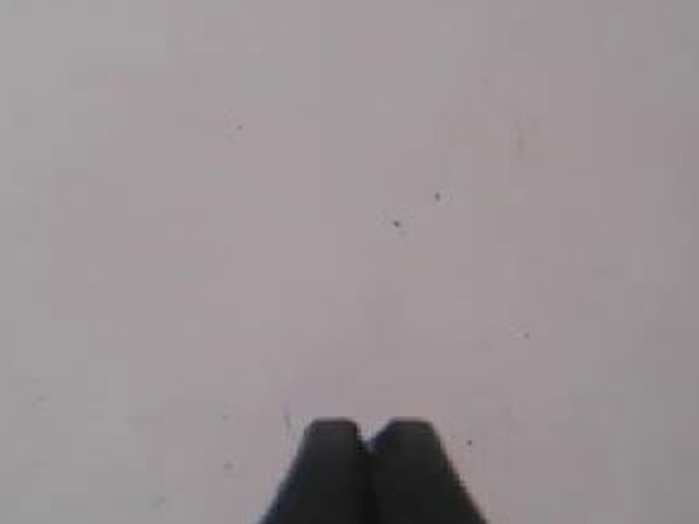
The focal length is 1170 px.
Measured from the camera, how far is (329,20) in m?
0.395

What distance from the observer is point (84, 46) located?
1.311 feet

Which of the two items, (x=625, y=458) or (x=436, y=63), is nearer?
(x=625, y=458)

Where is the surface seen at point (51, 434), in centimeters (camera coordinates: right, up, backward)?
(-7.2, -4.2, -28.9)

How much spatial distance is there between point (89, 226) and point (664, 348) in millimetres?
162

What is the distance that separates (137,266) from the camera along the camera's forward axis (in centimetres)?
32.5

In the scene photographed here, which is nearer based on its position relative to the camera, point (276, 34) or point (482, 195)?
point (482, 195)

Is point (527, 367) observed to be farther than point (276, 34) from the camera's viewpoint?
No

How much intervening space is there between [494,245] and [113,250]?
106 millimetres

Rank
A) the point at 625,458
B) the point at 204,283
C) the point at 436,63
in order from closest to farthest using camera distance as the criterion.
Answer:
the point at 625,458 → the point at 204,283 → the point at 436,63

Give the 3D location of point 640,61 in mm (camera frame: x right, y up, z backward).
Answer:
(90, 62, -363)

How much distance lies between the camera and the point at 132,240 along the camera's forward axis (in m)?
0.331

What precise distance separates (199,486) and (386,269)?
0.254 feet

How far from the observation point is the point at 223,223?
1.090 feet

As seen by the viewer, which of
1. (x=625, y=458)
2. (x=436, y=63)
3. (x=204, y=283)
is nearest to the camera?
(x=625, y=458)

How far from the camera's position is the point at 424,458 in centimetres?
10.8

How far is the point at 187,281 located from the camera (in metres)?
0.319

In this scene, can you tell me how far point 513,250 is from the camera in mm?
315

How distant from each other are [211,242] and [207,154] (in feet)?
0.126

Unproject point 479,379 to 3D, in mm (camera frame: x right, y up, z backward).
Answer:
(32, -28, -286)

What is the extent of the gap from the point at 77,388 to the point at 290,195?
0.082m

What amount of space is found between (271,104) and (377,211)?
61 mm

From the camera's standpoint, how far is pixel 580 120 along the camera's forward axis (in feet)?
1.137
